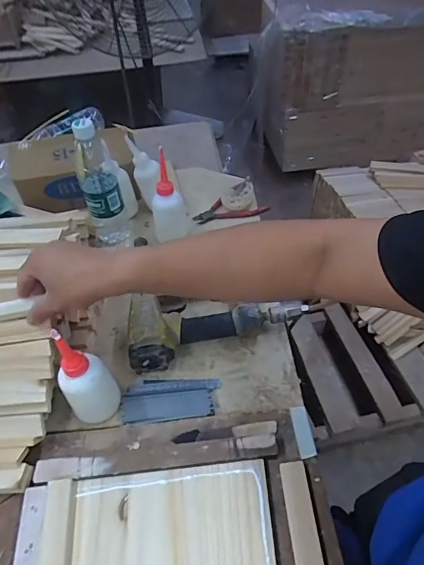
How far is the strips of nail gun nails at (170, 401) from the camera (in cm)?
54.6
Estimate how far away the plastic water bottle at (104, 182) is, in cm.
71.2
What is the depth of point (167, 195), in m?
0.69
